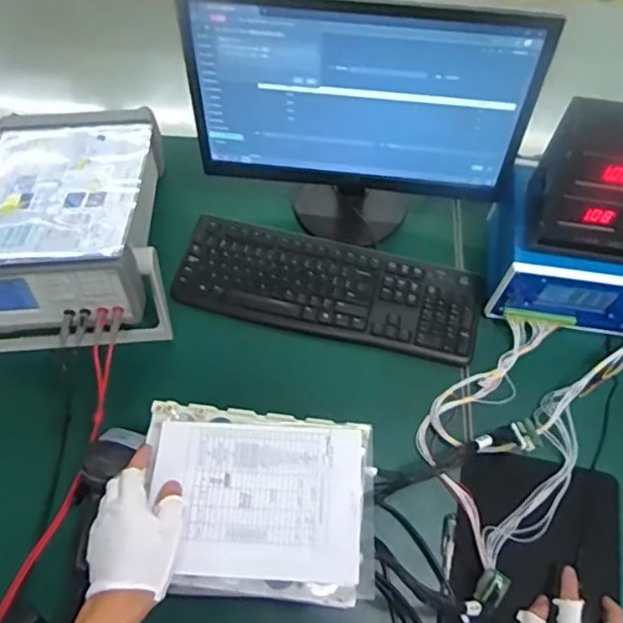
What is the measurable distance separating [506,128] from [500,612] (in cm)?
58.8

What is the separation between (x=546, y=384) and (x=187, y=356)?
0.501 m

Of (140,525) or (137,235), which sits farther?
(137,235)

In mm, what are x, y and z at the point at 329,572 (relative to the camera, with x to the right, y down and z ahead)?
(17, 245, 554)

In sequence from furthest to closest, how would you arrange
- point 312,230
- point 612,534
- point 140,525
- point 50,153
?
point 312,230 > point 50,153 > point 612,534 > point 140,525

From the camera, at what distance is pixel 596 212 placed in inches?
26.40

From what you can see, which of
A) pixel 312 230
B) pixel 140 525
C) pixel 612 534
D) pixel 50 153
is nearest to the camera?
pixel 140 525

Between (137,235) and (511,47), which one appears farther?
(137,235)

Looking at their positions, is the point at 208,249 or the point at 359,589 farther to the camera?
the point at 208,249

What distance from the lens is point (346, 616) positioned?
69.7 centimetres

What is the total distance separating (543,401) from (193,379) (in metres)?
0.482

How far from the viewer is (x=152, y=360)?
825 millimetres

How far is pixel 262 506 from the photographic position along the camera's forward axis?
1.927ft

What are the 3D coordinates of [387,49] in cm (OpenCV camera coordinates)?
(9.0, -31.0, 69.9)

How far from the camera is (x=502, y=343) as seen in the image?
2.716 feet

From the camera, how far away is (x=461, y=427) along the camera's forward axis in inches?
30.54

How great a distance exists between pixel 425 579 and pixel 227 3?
710 millimetres

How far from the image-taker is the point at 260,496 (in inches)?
23.30

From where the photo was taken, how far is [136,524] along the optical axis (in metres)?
0.536

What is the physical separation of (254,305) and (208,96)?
287 mm

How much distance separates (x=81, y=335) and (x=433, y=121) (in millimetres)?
522

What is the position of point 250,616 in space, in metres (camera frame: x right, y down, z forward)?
(-0.073, 0.368, 0.712)

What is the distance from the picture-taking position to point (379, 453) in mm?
782
